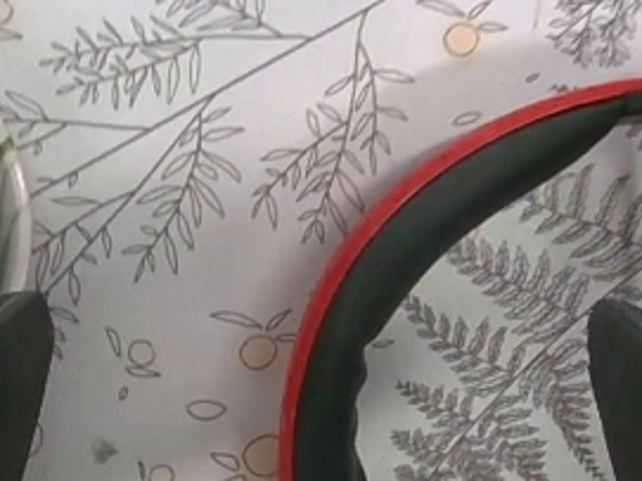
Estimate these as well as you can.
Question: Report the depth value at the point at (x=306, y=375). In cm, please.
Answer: Approximately 18.1 cm

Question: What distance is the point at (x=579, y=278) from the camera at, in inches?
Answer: Approximately 9.0 in

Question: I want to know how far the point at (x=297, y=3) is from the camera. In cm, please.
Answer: Approximately 21.5 cm

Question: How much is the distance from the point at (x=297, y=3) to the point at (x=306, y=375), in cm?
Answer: Approximately 8.8 cm

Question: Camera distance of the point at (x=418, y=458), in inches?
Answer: Approximately 8.8 in

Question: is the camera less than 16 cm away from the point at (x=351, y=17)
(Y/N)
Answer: N

